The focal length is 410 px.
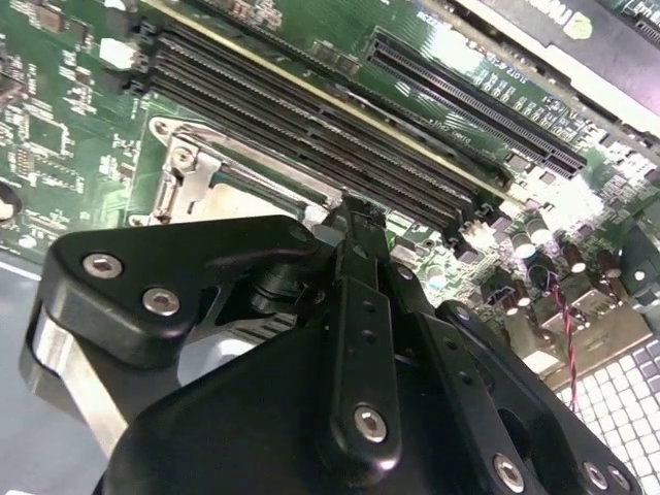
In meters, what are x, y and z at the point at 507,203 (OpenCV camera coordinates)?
(0.068, -0.016, 0.155)

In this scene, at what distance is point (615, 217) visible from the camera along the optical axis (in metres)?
0.171

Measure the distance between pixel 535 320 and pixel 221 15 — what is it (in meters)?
0.193

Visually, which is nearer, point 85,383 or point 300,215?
point 85,383

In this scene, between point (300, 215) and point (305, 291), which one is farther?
point (300, 215)

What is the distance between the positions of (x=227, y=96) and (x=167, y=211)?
0.208 ft

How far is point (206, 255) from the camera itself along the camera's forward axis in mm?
86

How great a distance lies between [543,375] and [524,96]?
0.135m

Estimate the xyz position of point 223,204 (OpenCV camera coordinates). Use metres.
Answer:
(-0.045, -0.018, 0.178)

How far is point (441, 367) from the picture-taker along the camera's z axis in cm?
8.3

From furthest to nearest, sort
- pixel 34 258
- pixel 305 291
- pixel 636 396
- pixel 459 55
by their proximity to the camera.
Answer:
pixel 34 258 → pixel 636 396 → pixel 459 55 → pixel 305 291

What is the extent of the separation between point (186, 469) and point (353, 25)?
133 mm

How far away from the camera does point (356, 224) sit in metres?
0.143

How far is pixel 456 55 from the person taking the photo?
0.449 ft

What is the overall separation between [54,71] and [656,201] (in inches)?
9.57

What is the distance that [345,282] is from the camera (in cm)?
9.7

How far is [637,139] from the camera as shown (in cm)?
8.1

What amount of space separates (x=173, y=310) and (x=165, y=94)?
0.367ft

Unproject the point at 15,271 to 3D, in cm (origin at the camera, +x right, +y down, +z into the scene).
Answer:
(-16.9, 1.4, 22.0)

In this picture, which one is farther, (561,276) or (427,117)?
(561,276)

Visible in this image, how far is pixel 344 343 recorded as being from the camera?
0.077 m

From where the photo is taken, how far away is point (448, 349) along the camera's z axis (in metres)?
0.089

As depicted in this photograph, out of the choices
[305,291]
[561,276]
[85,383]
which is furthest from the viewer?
[561,276]
